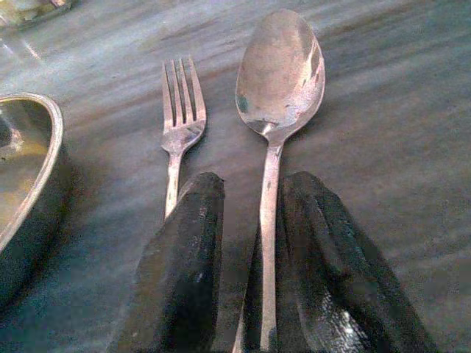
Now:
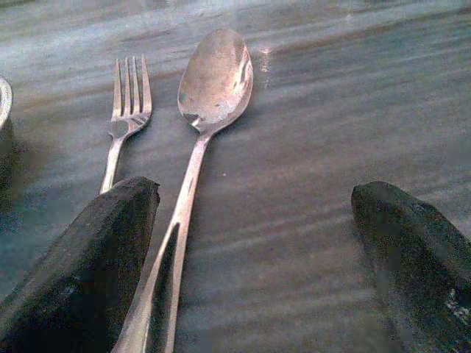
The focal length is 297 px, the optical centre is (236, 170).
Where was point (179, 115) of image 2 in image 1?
[239, 119]
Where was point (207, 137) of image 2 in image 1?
[279, 145]
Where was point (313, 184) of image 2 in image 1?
[428, 200]
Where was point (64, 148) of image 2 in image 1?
[119, 168]
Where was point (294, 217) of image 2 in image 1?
[410, 246]
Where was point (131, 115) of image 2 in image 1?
[184, 124]
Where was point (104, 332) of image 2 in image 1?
on the gripper
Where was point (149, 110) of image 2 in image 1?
[204, 117]
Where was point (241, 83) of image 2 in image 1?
[311, 74]
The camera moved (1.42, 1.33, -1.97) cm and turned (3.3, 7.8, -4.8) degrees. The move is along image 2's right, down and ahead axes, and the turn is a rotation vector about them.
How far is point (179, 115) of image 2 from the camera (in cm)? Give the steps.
In image 1: (239, 119)
Lens distortion: small
Without the rotation = (239, 119) rotated by (-3.3, -7.8, 4.8) degrees = (202, 135)
Disparity in x = 202 − 179 = 23 px
Pixels from centre = 202 − 236 = -34 px
Depth = (focal length × move right − pixels from centre × move ahead) ÷ disparity = (297 × 1.42 − (-34) × (-1.97)) ÷ 23 = (421.74 − 66.98) ÷ 23 = 354.76 ÷ 23 = 15.4 cm
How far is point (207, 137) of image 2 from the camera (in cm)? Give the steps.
In image 1: (279, 145)
Lens distortion: small
Without the rotation = (279, 145) rotated by (-3.3, -7.8, 4.8) degrees = (239, 164)
Disparity in x = 239 − 207 = 32 px
Pixels from centre = 239 − 236 = 3 px
Depth = (focal length × move right − pixels from centre × move ahead) ÷ disparity = (297 × 1.42 − 3 × (-1.97)) ÷ 32 = (421.74 − (-5.91)) ÷ 32 = 427.65 ÷ 32 = 13.4 cm
